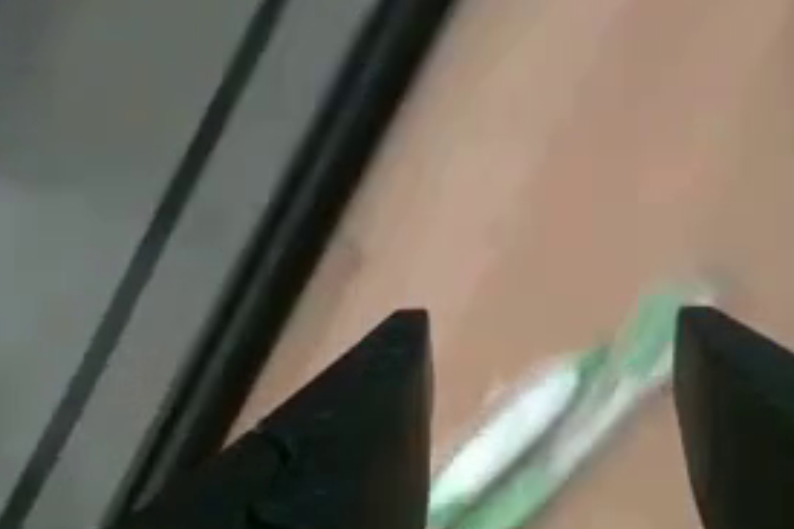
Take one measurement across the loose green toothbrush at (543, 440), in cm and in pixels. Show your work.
Physical size ≈ 2.6 cm
Edges: (505, 402), (573, 469)
Size in pixels = sqrt((573 - 505)^2 + (469 - 402)^2) = 95 px
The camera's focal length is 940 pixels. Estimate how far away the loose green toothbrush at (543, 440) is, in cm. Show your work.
Distance from the camera = focal length * physical size / size in pixels = 940 * 2.6 / 95 = 25.7 cm
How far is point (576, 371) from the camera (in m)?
0.263
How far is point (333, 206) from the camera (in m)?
0.329
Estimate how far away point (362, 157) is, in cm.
32.8
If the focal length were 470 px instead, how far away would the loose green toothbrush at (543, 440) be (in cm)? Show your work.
Distance from the camera = focal length * physical size / size in pixels = 470 * 2.6 / 95 = 12.9 cm
